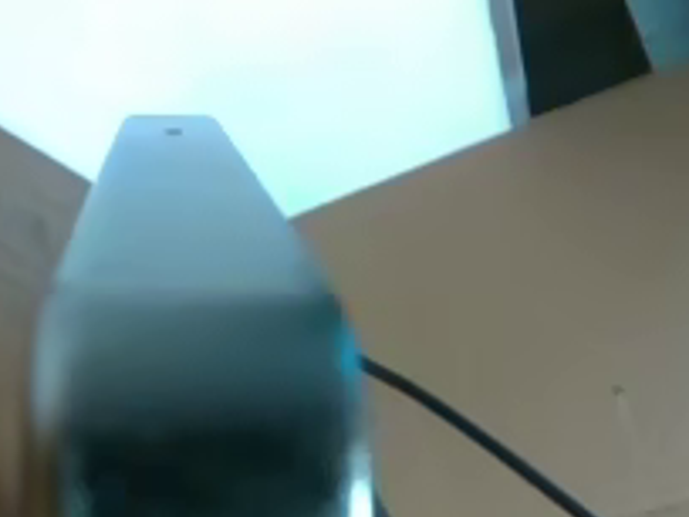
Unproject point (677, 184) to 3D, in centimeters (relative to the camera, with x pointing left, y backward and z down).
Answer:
(-31.9, -114.4, -6.9)

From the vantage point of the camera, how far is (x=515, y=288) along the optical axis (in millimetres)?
1164

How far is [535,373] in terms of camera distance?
3.741 ft

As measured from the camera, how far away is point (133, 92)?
2.768ft

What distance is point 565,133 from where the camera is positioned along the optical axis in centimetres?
118.5

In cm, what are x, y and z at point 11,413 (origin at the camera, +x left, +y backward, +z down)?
(20.6, -65.2, 9.6)

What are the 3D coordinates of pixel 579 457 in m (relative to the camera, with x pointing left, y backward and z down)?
(-0.226, -1.110, 0.198)

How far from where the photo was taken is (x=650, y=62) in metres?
1.178

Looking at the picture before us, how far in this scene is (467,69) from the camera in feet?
3.387

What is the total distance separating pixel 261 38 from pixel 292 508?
0.810 meters

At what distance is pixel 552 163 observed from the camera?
3.877ft

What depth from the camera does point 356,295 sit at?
3.956 feet

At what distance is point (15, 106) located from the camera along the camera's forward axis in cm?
79.4

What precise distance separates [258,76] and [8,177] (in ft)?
0.719
